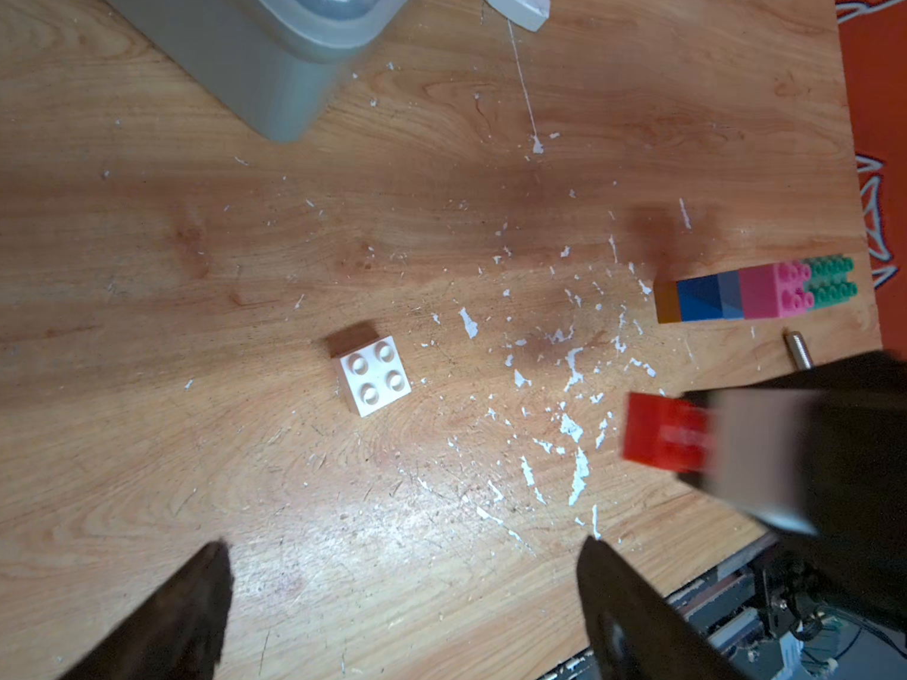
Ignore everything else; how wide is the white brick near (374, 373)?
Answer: Around 0.034 m
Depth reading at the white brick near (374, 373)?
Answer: Around 0.215 m
